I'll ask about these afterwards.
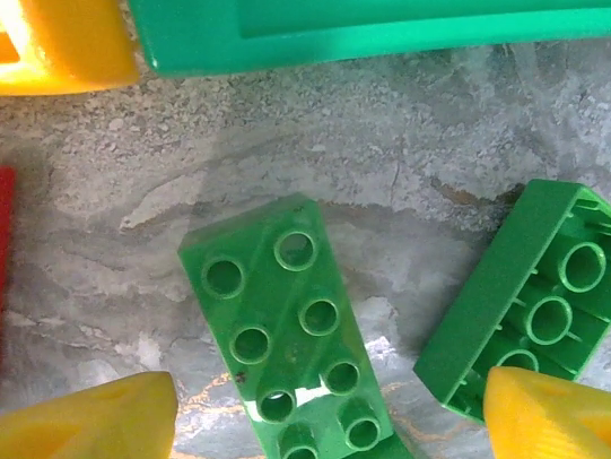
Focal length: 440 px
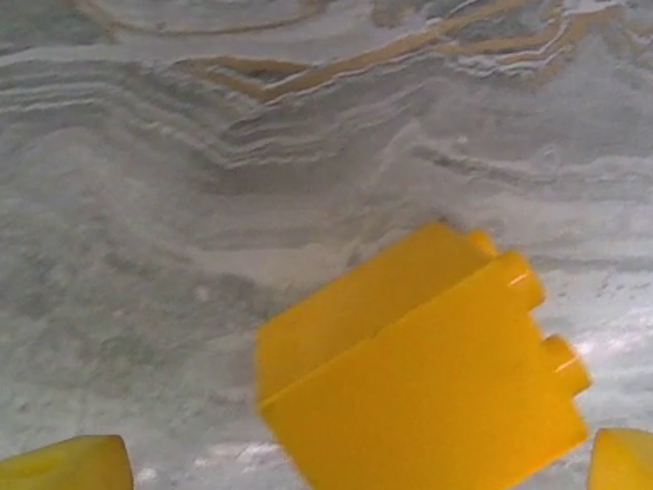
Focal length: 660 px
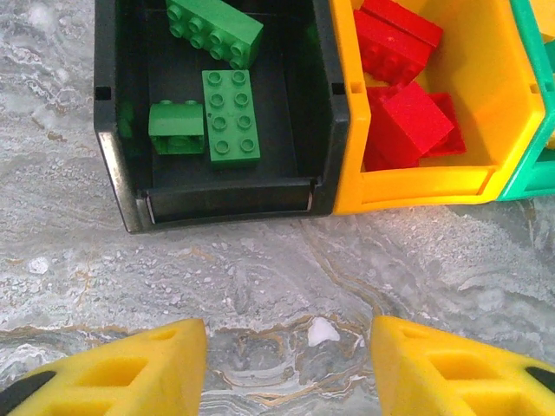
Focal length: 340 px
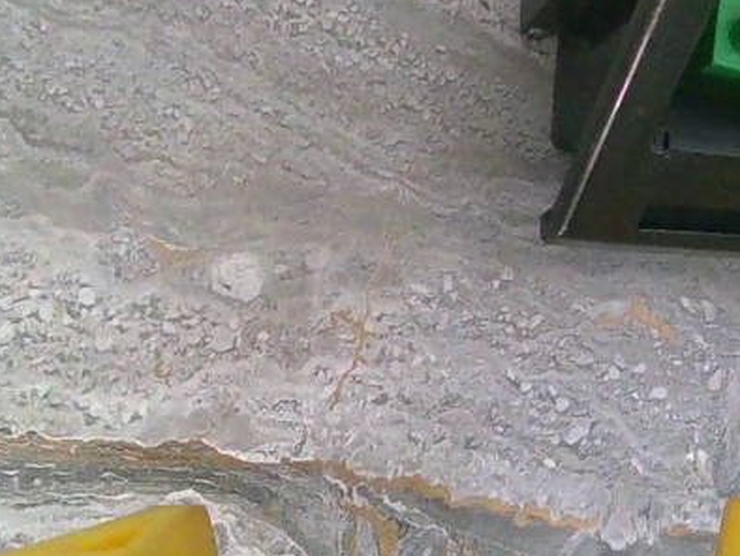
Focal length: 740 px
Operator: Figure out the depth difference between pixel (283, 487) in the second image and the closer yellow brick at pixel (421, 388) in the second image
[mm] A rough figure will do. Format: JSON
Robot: {"estimate_mm": 36}
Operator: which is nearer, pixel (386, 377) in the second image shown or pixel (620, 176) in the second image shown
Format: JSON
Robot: {"estimate": "pixel (386, 377) in the second image shown"}
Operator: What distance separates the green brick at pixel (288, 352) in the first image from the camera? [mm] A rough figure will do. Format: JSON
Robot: {"estimate_mm": 100}
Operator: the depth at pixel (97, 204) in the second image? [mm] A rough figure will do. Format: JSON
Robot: {"estimate_mm": 112}
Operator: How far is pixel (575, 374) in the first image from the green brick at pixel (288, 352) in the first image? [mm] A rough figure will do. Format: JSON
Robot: {"estimate_mm": 76}
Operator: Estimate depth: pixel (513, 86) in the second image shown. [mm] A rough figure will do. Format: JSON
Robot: {"estimate_mm": 114}
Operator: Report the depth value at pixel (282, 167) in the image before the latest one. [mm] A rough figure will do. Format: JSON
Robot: {"estimate_mm": 241}
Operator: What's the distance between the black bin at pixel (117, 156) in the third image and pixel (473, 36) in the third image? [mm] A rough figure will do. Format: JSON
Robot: {"estimate_mm": 240}
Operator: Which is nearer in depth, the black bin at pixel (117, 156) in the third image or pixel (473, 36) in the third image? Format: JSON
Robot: {"estimate": "black bin at pixel (117, 156) in the third image"}
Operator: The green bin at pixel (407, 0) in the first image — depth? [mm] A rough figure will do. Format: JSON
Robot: {"estimate_mm": 74}
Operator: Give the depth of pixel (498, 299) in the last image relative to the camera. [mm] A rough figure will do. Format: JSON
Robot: {"estimate_mm": 165}
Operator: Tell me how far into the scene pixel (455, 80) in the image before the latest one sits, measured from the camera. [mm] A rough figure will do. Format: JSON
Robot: {"estimate_mm": 250}
